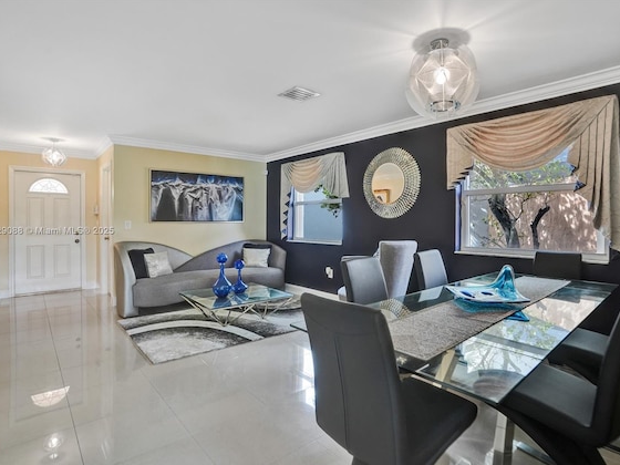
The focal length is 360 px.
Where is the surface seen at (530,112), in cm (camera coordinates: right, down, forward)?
(191, -104, 305)

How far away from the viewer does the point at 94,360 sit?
315cm

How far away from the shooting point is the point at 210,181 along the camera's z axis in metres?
5.77

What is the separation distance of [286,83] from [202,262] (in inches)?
135

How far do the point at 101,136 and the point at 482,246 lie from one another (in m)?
4.94

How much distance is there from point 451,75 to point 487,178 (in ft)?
5.90

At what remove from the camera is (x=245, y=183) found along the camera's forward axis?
20.2ft

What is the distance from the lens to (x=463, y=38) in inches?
85.5

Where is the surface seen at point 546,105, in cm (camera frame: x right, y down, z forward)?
(201, -108, 299)

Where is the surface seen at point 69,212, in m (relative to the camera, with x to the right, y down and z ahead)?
(-3.95, -0.34, 6.16)

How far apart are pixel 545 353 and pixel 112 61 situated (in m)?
3.11

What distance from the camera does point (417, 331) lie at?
1589 millimetres

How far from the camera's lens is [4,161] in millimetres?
5619

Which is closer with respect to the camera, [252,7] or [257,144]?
[252,7]

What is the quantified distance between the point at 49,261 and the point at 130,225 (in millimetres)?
1994

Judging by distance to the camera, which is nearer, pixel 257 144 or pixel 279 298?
pixel 279 298

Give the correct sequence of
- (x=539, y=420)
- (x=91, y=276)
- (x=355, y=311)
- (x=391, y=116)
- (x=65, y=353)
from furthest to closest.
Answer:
(x=91, y=276), (x=391, y=116), (x=65, y=353), (x=539, y=420), (x=355, y=311)

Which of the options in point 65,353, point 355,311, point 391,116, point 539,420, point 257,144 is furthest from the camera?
point 257,144

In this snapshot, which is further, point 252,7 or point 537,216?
point 537,216

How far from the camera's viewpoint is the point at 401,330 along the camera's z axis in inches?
63.5

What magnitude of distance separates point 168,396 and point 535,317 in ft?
7.56

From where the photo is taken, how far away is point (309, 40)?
226cm

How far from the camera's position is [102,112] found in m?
3.86
